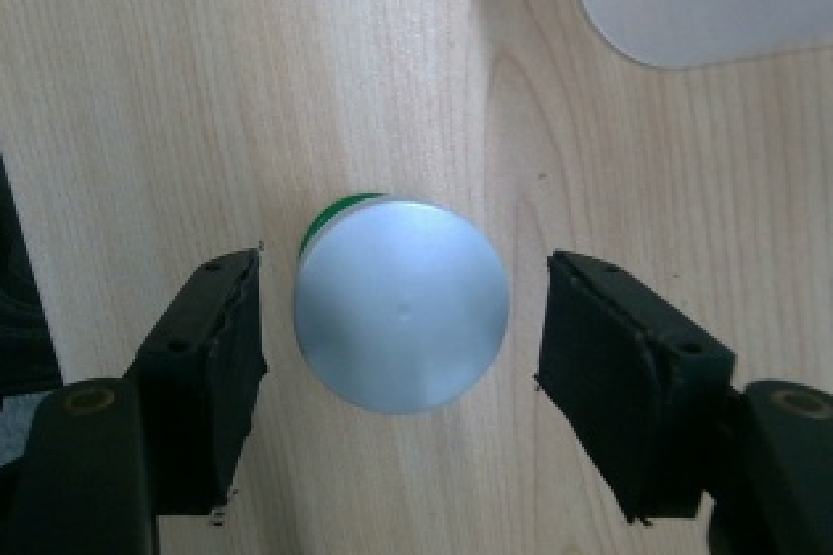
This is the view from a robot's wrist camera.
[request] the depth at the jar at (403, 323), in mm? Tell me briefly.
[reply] The range from the camera to the jar at (403, 323) is 88 millimetres.
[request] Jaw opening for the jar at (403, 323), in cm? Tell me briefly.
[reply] The true width of the jar at (403, 323) is 3.3 centimetres.
